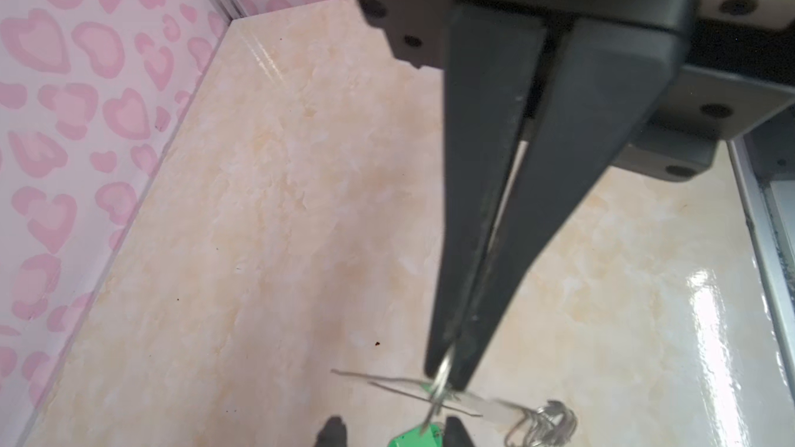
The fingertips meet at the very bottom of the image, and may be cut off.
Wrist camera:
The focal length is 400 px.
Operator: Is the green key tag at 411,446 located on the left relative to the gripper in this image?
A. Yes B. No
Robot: B
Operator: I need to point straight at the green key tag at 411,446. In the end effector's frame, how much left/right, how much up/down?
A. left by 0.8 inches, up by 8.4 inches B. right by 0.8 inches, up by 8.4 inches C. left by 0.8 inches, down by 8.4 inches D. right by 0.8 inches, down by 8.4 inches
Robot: D
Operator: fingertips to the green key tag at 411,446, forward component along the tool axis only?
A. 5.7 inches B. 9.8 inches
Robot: A
